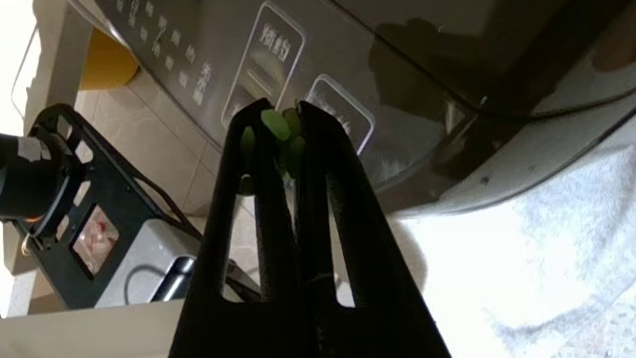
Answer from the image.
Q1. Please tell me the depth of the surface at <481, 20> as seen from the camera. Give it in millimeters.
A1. 129 millimeters

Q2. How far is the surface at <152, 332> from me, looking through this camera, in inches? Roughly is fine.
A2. 14 inches

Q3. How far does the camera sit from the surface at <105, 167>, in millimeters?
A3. 550 millimeters

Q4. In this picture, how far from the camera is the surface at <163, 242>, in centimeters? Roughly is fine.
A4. 49 centimeters

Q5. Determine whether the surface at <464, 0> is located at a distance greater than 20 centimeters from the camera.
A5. Nope

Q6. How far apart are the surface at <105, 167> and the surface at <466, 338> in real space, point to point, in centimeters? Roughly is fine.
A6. 35 centimeters

